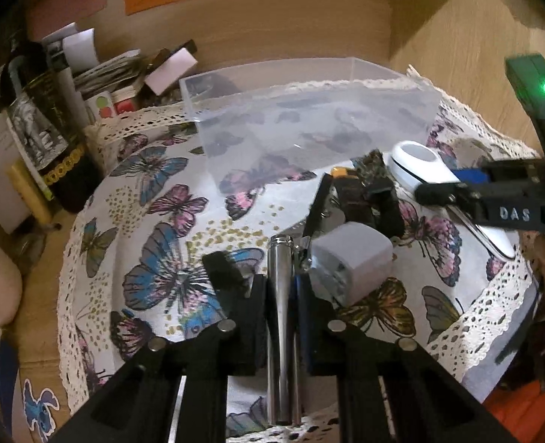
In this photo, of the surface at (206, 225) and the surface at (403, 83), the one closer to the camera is the surface at (206, 225).
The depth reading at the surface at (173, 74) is 9.5 inches.
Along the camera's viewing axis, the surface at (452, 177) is 5.7 inches out.
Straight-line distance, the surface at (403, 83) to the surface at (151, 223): 12.3 inches.
